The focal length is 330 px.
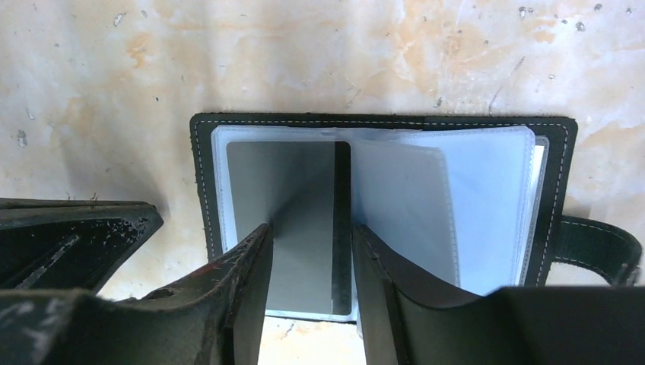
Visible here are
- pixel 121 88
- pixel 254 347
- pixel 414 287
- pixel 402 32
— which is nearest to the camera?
pixel 414 287

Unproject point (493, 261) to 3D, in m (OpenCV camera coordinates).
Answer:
(0.076, 0.035, 0.146)

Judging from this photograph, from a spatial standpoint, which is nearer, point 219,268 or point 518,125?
point 219,268

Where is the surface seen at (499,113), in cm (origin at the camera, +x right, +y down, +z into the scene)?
(7.1, -2.9, 13.2)

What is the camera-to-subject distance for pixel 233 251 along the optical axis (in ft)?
0.355

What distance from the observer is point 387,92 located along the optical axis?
136 millimetres

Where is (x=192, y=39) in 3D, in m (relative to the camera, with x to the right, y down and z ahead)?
(-0.056, -0.063, 0.141)

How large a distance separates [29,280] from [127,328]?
121 mm

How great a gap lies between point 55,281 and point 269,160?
3.86 inches

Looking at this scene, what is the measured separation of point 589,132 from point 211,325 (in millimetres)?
151

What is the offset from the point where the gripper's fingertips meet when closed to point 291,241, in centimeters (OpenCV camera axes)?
(-1.1, 0.7, 0.8)

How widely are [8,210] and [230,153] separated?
0.271ft

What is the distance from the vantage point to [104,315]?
0.036 m

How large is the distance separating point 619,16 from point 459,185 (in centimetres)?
8.1

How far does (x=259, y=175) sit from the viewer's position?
5.91 inches

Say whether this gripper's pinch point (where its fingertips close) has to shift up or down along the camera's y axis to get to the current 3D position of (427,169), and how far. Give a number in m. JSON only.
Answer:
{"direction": "up", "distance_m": 0.027}

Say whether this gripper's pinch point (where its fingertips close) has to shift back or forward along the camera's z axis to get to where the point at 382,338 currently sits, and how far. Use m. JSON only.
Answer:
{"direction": "back", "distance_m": 0.070}

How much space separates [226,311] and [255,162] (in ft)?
0.280

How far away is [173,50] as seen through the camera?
14.4 cm

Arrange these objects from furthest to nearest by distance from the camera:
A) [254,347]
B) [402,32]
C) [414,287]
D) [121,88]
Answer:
[121,88]
[402,32]
[254,347]
[414,287]

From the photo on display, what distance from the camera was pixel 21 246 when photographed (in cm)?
12.0

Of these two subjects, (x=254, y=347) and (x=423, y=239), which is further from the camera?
(x=423, y=239)

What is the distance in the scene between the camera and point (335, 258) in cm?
15.7

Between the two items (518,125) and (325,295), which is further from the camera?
(325,295)

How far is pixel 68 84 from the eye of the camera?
15.6 centimetres

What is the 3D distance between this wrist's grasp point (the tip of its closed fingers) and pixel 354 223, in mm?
19

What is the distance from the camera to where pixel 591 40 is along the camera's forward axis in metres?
0.120
